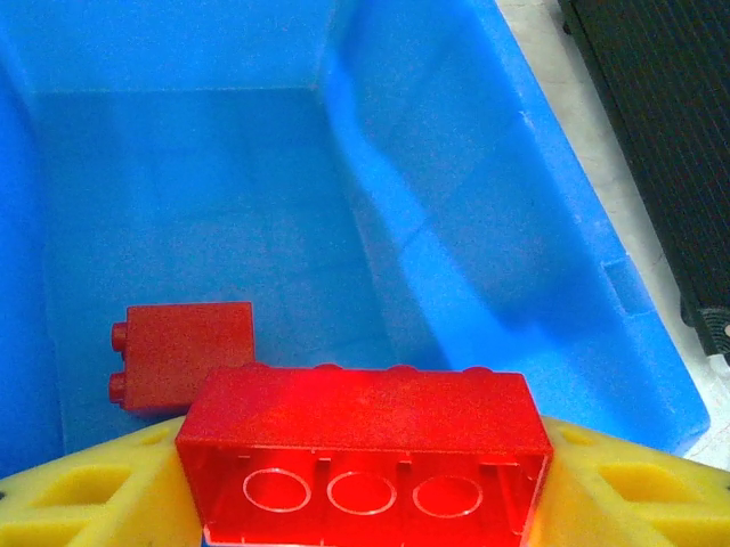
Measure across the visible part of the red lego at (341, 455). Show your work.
Physical size: about 6.0 cm
Opposite edges: (179, 453), (550, 459)
Apparent size = sqrt((550 - 179)^2 + (459 - 453)^2) = 371 px
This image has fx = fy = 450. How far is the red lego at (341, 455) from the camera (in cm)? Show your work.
Depth = focal length * physical size / apparent size = 450 * 6.0 / 371 = 7.3 cm
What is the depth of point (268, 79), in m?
0.218
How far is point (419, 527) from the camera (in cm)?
7.6
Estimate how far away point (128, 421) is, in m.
0.153
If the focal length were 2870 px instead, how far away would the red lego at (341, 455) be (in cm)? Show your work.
Depth = focal length * physical size / apparent size = 2870 * 6.0 / 371 = 46.4 cm
